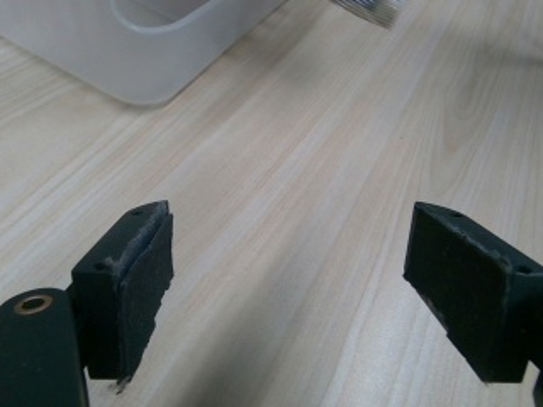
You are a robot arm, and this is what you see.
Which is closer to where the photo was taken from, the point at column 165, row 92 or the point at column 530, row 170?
point at column 165, row 92
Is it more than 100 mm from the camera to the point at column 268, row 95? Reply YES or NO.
YES
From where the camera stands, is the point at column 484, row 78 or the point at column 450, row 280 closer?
point at column 450, row 280
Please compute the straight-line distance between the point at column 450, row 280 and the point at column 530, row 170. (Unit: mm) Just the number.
205
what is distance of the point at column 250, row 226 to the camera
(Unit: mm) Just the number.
169
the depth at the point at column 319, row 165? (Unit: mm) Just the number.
200
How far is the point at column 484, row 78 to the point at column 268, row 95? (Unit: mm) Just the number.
187
